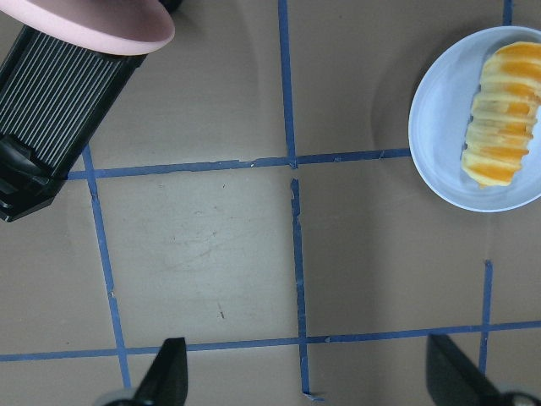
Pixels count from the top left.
1. Note to self: check how much farther the spot at [346, 288] is from the camera than the spot at [137, 63]. (in cm) No need to be exact. Format: JSON
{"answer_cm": 7}
2. Looking at this photo, what's the depth of the spot at [13, 183], in cm? No need to be exact. Format: JSON
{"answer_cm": 42}
3. The spot at [208, 142] — depth, in cm? No need to be exact. Format: JSON
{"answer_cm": 46}
4. What is the depth value of the spot at [362, 138], in cm? No need to be exact. Format: JSON
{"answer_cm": 46}
